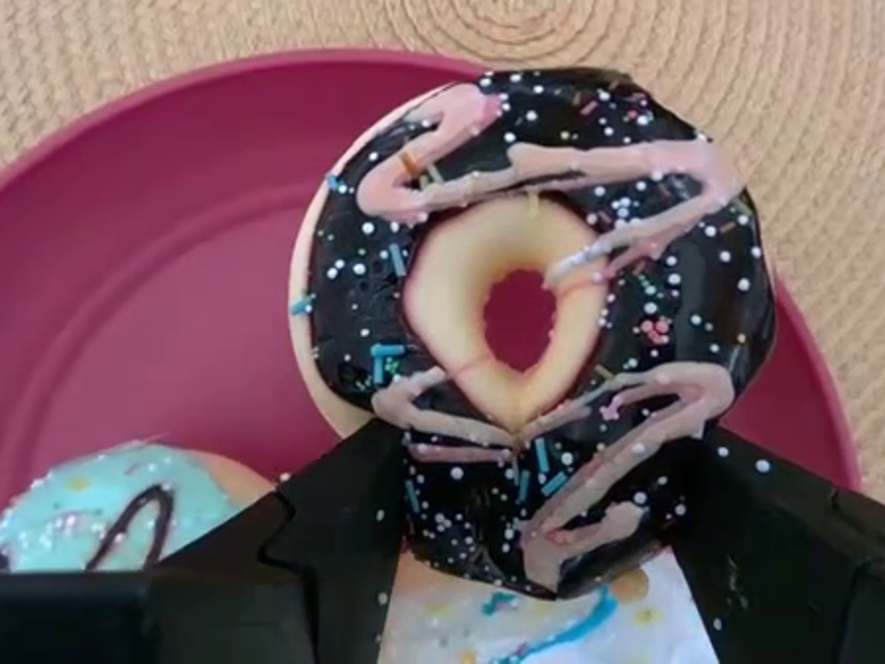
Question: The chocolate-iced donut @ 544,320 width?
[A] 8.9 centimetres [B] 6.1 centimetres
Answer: [B] 6.1 centimetres

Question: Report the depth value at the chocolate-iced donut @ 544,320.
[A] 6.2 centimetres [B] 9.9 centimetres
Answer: [B] 9.9 centimetres

